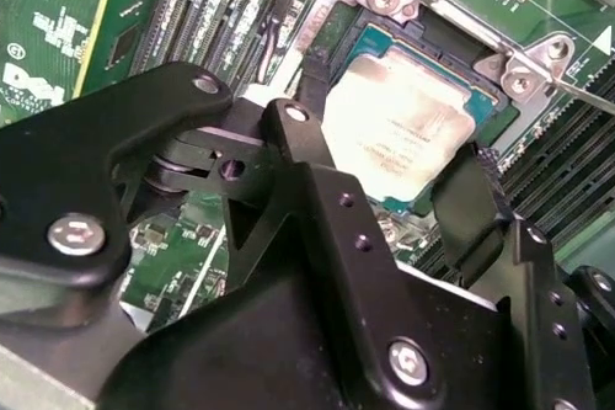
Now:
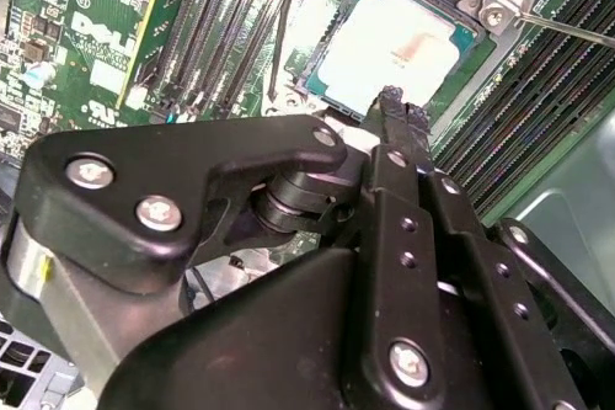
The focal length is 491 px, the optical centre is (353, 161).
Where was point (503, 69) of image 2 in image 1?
[527, 140]
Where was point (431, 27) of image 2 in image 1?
[441, 93]
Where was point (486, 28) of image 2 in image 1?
[509, 95]
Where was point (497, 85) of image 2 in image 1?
[519, 157]
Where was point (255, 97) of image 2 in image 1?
hidden
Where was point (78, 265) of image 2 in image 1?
on the gripper
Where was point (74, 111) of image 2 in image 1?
hidden
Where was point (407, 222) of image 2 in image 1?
on the gripper
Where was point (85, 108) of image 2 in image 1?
hidden
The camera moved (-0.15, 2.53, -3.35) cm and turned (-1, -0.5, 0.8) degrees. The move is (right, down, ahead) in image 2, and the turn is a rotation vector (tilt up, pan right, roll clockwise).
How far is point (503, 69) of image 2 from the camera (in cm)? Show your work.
In image 1: (527, 140)
Lens distortion: small
With the camera's turn undone = (527, 140) rotated by (1, 0.5, -0.8) degrees = (532, 129)
Shift in y = 129 − 69 = 60 px
Pixels from centre = 129 − 161 = -32 px
Depth = (focal length × move down − pixels from centre × move ahead) / shift = (491 × 2.53 − (-32) × (-3.35)) / 60 = (1242.23 − 107.2) / 60 = 1135.03 / 60 = 18.9 cm
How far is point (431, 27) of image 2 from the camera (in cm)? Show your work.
In image 1: (441, 93)
Lens distortion: small
With the camera's turn undone = (441, 93) rotated by (1, 0.5, -0.8) degrees = (445, 83)
Shift in y = 83 − 27 = 56 px
Pixels from centre = 83 − 161 = -78 px
Depth = (focal length × move down − pixels from centre × move ahead) / shift = (491 × 2.53 − (-78) × (-3.35)) / 56 = (1242.23 − 261.3) / 56 = 980.93 / 56 = 17.5 cm
